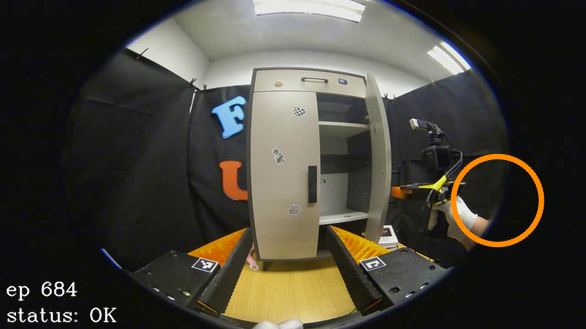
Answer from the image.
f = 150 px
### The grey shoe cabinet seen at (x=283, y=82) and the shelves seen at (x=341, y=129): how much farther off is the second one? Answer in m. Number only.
0.094

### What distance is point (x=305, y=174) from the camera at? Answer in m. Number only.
0.516

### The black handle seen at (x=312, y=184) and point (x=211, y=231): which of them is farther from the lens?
point (x=211, y=231)

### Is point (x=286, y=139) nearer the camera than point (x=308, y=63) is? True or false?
True

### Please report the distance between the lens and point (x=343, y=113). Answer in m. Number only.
0.773

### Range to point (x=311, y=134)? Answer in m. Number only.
0.514

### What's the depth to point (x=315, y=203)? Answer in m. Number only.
0.526

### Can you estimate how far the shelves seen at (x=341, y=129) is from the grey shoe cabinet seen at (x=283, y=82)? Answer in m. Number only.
0.336

